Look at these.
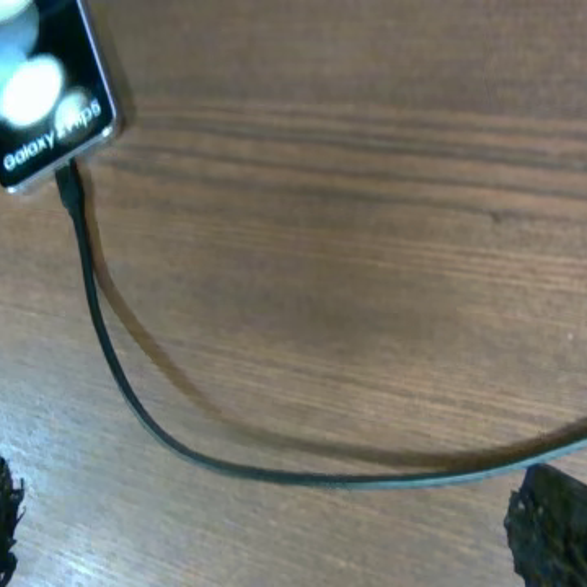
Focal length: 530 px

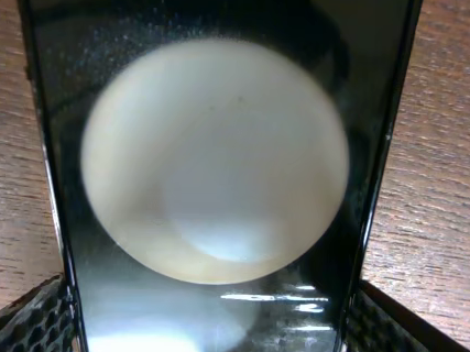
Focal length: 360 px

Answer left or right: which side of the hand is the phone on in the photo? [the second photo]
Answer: right
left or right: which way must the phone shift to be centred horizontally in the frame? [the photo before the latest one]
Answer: right
